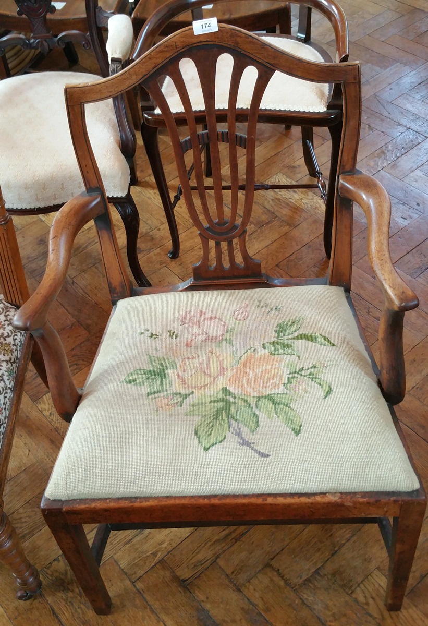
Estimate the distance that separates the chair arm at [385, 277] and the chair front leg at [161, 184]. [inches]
34.5 inches
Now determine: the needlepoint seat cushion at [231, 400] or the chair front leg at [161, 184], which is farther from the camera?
the chair front leg
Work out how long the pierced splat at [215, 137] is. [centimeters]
42.5 centimeters
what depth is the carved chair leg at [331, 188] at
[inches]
83.4 inches
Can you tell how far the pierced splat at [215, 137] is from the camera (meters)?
1.638 meters
